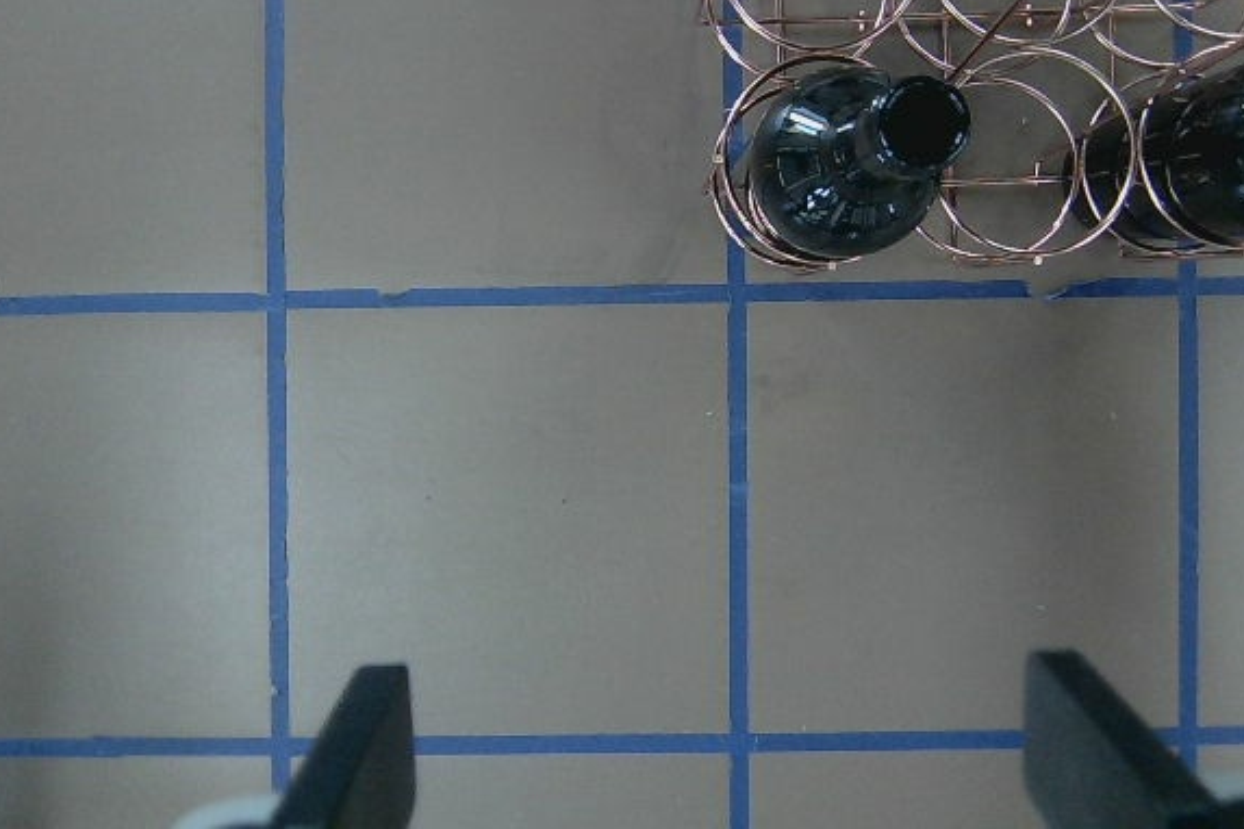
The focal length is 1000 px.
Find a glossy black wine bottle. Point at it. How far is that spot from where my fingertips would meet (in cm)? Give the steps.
Where the fingertips would meet: pixel (712, 678), depth ≈ 16.0 cm
Glossy black wine bottle: pixel (904, 124), depth ≈ 28.1 cm
Forward = object depth - fingertip depth = 28.1 - 16.0 = 12.1 cm
Right of the fingertips ≈ 6.2 cm
Down from the fingertips ≈ -11.0 cm
Straight-line distance = sqrt(forward^2 + right^2 + down^2) = sqrt(12.1^2 + 6.2^2 + (-11.0)^2) = 17.5 cm
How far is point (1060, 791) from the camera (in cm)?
13.3
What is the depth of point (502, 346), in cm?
53.3
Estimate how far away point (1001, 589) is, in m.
0.53
